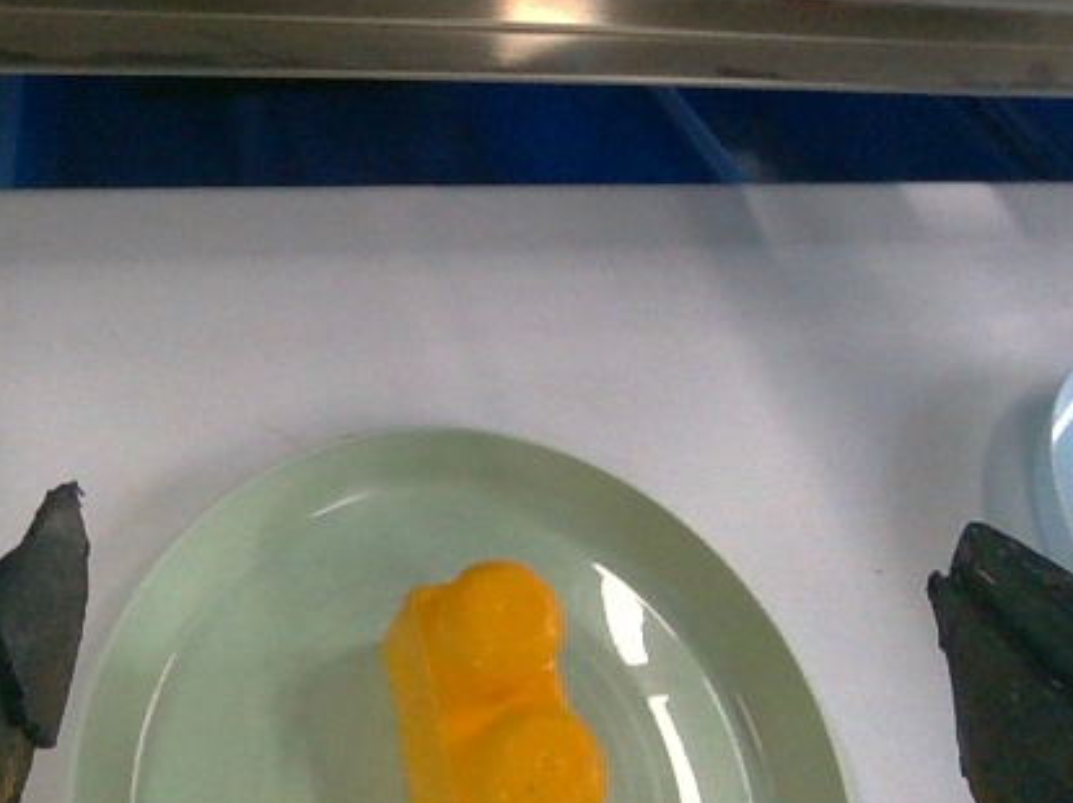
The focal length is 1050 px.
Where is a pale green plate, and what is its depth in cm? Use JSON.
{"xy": [234, 736], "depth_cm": 24.6}
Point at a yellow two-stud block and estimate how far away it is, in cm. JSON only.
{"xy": [498, 757], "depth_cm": 20.4}
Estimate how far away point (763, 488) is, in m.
0.327
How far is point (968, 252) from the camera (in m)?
0.417
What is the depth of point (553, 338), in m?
0.349
